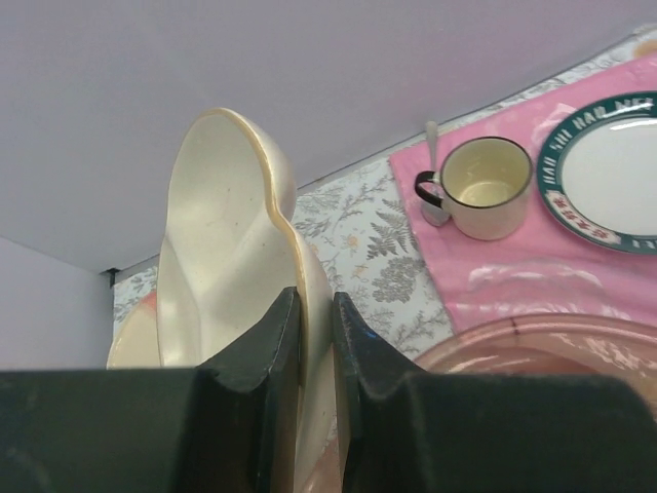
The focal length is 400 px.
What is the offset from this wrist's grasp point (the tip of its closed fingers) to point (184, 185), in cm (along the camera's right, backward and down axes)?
(-8.0, -9.0, -5.7)

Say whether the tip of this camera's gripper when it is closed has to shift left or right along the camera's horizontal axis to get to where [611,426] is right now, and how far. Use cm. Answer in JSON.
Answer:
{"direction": "right", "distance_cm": 2.4}

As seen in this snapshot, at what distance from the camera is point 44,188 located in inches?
20.78

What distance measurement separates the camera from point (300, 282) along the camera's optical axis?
0.14m

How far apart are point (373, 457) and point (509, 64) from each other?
0.58m

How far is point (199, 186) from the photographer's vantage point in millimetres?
230

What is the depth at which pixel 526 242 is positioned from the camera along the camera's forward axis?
1.480 ft

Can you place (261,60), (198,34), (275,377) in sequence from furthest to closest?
(261,60) > (198,34) > (275,377)

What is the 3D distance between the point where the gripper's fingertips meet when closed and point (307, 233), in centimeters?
43.1

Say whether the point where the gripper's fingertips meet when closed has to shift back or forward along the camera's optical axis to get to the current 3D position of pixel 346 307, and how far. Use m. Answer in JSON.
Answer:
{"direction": "back", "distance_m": 0.029}

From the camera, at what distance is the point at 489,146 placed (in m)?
0.43

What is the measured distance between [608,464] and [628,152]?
535 mm

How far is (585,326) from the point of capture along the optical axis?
0.27 metres

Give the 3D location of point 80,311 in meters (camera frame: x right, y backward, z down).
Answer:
(-0.392, -0.651, 0.100)

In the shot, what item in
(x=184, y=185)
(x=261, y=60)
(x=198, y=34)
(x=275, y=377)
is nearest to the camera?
(x=275, y=377)

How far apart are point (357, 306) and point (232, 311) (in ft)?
1.04

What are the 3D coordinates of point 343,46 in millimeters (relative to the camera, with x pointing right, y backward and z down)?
(26, -450, -228)

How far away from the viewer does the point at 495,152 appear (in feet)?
1.39

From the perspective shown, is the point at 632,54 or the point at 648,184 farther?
the point at 632,54

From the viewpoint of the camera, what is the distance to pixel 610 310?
386 millimetres

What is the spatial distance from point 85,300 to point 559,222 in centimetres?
70.3

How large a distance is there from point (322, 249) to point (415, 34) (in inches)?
11.22

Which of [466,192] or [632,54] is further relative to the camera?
[632,54]

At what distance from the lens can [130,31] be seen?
1.273 ft

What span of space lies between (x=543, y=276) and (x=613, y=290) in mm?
61

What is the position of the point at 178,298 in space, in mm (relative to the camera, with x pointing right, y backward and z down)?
(-83, -236, 28)

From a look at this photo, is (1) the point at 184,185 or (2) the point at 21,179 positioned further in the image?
(2) the point at 21,179
